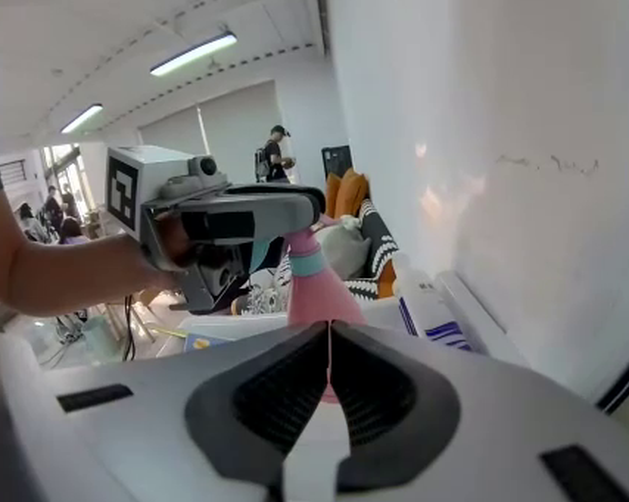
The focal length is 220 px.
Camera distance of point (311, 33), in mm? about 2308 mm
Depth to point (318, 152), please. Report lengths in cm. about 353.5 cm
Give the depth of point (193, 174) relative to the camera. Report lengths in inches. about 7.1 in
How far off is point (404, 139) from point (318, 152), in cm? about 335.3 cm
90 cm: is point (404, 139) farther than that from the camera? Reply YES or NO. NO
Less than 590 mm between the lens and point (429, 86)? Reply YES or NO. YES
